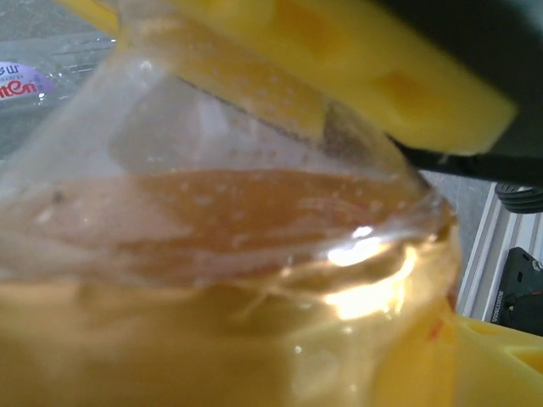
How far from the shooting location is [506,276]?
377 millimetres

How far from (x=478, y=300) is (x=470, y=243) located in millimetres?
67

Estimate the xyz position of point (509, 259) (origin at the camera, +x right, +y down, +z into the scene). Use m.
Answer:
(0.284, 0.065, 0.387)

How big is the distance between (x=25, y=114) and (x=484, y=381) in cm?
37.1

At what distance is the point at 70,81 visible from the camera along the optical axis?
0.939 feet

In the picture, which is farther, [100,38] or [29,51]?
[100,38]

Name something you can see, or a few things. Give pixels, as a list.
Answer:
- brown-orange bottle (221, 220)

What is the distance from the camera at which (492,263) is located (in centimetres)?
39.1

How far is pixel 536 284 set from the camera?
365mm

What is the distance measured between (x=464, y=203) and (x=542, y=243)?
0.11 meters

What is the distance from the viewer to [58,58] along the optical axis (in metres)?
0.28

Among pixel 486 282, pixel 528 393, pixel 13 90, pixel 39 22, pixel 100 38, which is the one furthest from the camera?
pixel 486 282

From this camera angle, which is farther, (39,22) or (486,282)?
(486,282)

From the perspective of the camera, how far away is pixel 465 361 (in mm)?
74

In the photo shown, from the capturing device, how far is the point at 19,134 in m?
0.29

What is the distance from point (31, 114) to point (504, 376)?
14.62 inches

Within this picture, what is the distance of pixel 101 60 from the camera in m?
0.30

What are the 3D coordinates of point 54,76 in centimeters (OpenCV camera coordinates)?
(-17.7, -10.6, 27.5)
